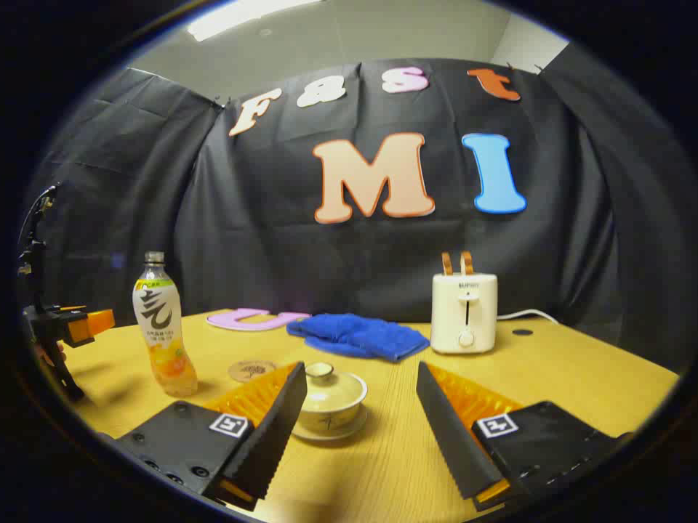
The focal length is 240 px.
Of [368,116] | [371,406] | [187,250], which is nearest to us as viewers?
[371,406]

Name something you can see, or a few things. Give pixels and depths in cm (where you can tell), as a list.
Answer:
- cup (331, 398): 18.5 cm
- table (555, 370)
- toaster (464, 311): 39.8 cm
- round brown coaster (252, 370): 34.4 cm
- blue cloth (360, 336): 49.7 cm
- bottle (163, 327)

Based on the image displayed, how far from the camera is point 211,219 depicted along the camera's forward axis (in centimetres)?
89.7

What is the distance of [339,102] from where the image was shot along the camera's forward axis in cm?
77.3

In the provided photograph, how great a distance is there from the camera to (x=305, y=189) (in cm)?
81.4

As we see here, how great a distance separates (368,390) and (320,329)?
0.28 metres

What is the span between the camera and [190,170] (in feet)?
3.16

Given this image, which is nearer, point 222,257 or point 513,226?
point 513,226

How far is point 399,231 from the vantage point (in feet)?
2.39

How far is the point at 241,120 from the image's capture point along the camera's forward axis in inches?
37.16

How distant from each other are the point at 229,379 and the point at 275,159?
0.90 meters

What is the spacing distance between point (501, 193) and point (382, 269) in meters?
0.50

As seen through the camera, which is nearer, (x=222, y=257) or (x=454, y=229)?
(x=454, y=229)

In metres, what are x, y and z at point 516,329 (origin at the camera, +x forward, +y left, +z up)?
(0.507, -0.474, -0.219)

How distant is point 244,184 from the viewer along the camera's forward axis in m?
0.90

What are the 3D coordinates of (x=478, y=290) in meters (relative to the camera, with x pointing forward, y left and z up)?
(0.387, -0.244, -0.063)

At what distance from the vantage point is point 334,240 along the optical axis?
79.1 centimetres

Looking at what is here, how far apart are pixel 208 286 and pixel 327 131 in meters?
0.91
